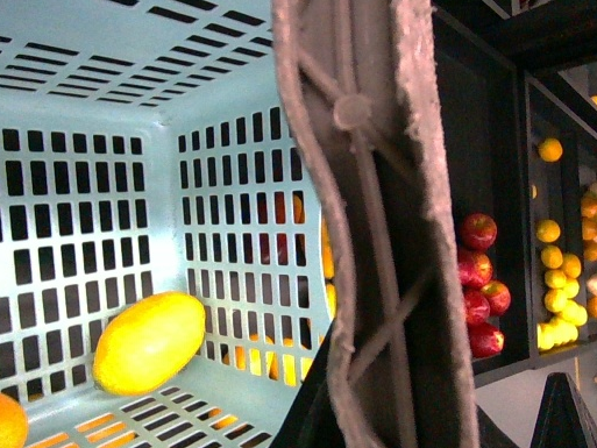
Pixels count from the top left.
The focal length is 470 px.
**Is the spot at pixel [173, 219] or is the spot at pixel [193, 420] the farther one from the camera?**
The spot at pixel [173, 219] is more distant.

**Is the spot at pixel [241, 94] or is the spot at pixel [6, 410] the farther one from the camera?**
The spot at pixel [241, 94] is more distant.

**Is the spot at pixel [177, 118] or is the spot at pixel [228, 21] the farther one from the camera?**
The spot at pixel [177, 118] is more distant.

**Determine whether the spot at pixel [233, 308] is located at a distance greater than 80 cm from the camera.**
Nope

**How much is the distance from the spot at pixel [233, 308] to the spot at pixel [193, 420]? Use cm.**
About 7.6 cm.

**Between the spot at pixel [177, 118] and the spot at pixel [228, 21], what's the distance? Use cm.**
Around 13.5 cm.

